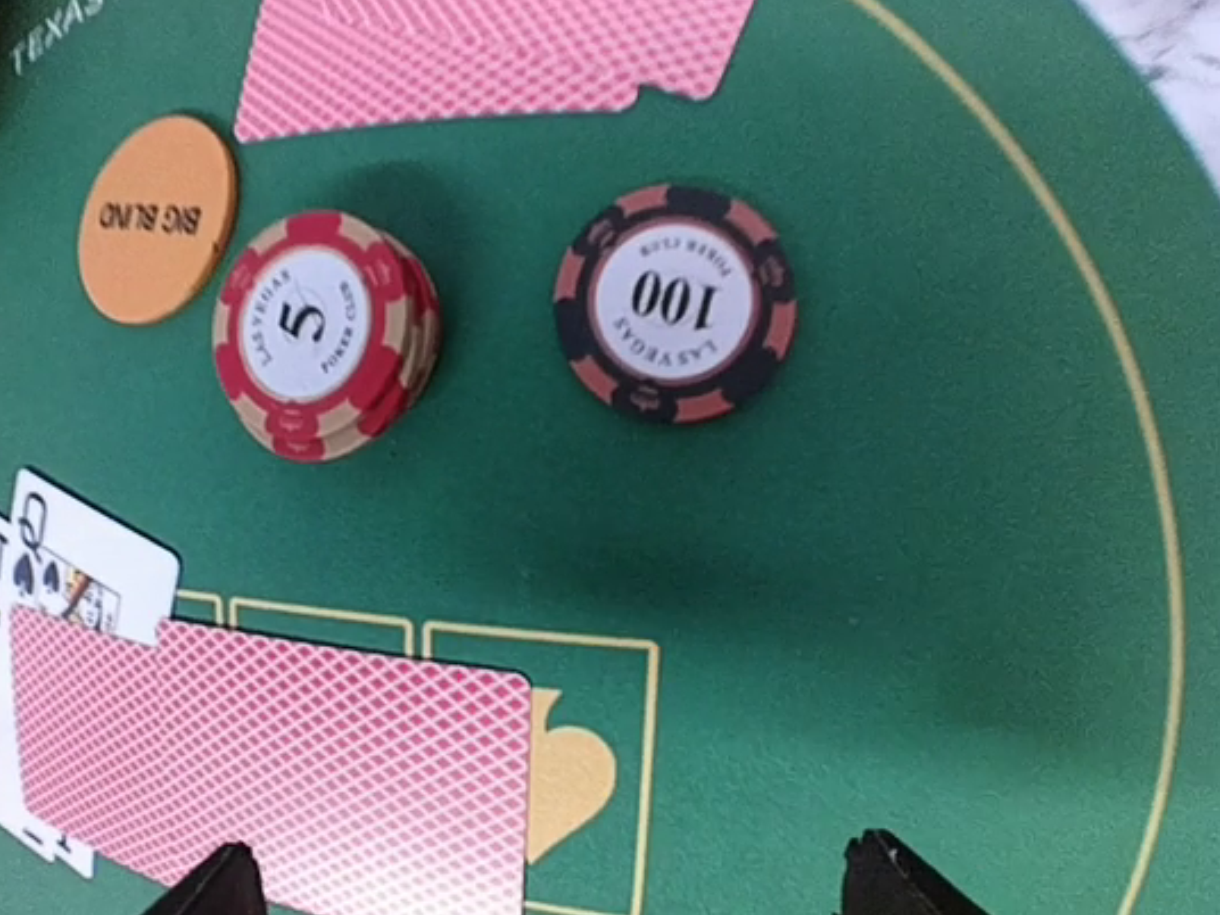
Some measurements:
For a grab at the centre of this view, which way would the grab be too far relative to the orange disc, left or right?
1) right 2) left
1)
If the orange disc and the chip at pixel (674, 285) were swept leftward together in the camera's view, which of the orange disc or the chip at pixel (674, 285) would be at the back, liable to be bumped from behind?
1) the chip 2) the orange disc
1)
